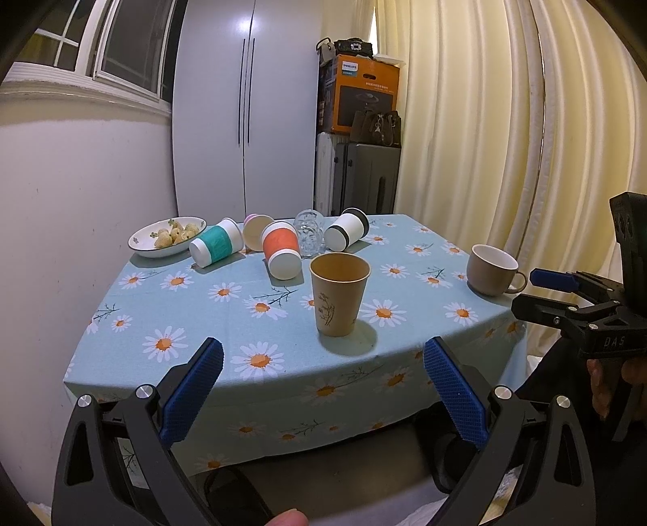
From where this photo was taken, how far away is the point at (348, 365) in cm? Number only.
=> 26.8
What's the camera's distance to the point at (281, 179) in cm? Number only.
=> 167.0
Camera distance of the point at (322, 148) in cm? Number only.
=> 159.1
In this photo, does the point at (461, 259) lie less than 34 cm from the point the shot was taken from?
=> no
Find the distance between the point at (485, 332) and the point at (461, 259). Give it in cm. Number only.
=> 22.6
If I'm looking through this camera, how far away is the point at (234, 297) in cm? Number only.
=> 36.2
What depth does the camera see the point at (485, 332) at in cm? Number only.
=> 34.4
How far off is the point at (445, 130) from whoever took this picture in cm? Number only.
=> 101.7
